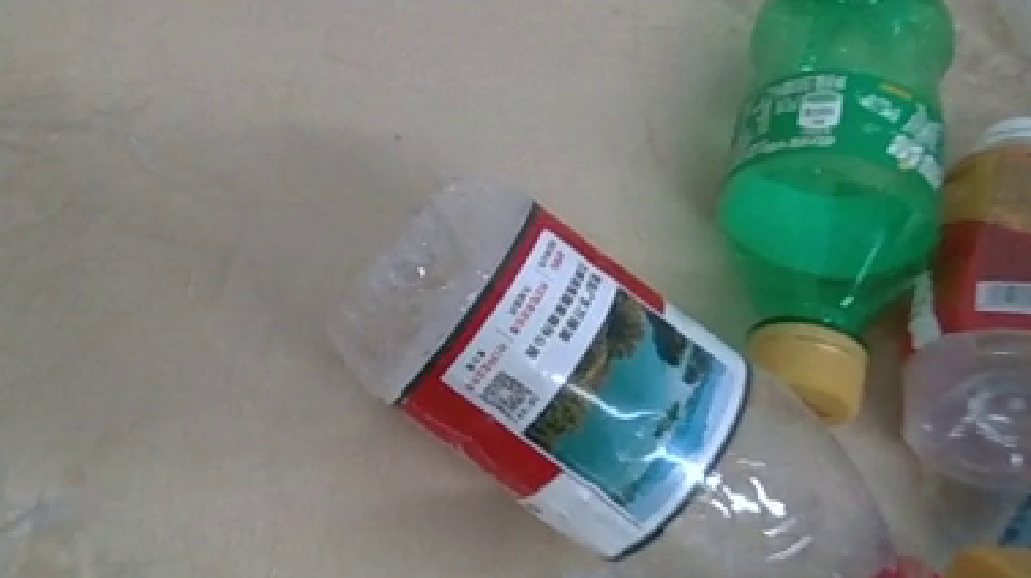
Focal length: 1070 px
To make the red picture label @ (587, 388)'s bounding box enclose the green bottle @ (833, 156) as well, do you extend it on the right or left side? Right.
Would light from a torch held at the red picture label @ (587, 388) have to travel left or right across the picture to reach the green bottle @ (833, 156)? Right.
